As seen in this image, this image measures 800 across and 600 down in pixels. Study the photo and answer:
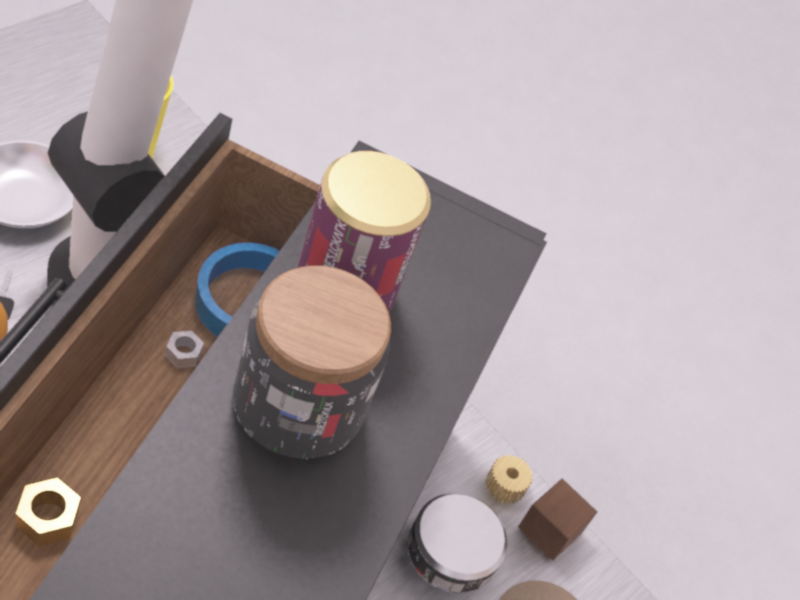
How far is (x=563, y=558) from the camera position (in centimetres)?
117.2

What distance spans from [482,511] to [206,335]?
0.300m

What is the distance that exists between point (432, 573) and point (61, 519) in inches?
13.90

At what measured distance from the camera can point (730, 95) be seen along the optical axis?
8.992ft

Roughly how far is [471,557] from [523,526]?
83 mm

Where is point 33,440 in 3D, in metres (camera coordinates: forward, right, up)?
(0.912, -0.262, -0.101)

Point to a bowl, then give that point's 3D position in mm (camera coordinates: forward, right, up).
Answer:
(30, 186), at (1286, -373, 115)

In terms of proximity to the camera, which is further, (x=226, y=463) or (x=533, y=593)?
(x=533, y=593)

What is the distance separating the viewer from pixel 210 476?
0.806 m

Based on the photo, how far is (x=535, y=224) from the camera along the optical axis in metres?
2.364

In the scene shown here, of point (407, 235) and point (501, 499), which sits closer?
point (407, 235)

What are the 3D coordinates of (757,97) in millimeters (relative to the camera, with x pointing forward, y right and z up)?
(2759, 774, 438)

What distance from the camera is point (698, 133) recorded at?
103.82 inches

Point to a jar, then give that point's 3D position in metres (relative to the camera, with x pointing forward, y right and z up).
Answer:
(311, 361), at (0.754, -0.052, -0.036)

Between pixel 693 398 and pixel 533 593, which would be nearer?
pixel 533 593

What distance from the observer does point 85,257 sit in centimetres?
115.8

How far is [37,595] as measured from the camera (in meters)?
0.733

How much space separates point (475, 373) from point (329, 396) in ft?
0.552

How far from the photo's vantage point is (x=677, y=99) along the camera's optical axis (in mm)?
2689
